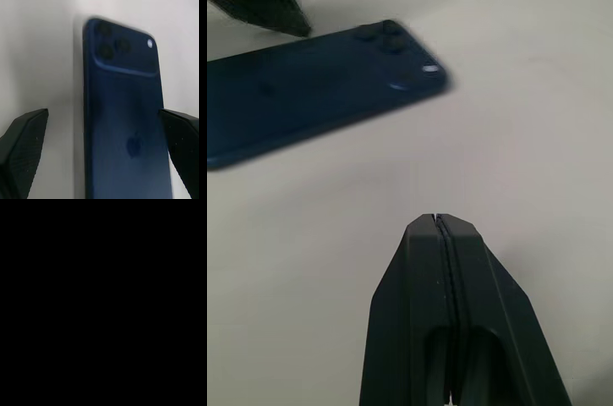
depth to the phone at (121, 124) - 117 mm.
depth to the surface at (37, 162) - 79 mm.
depth to the surface at (85, 142) - 108 mm.
depth to the surface at (19, 11) - 105 mm.
depth to the surface at (138, 58) - 140 mm.
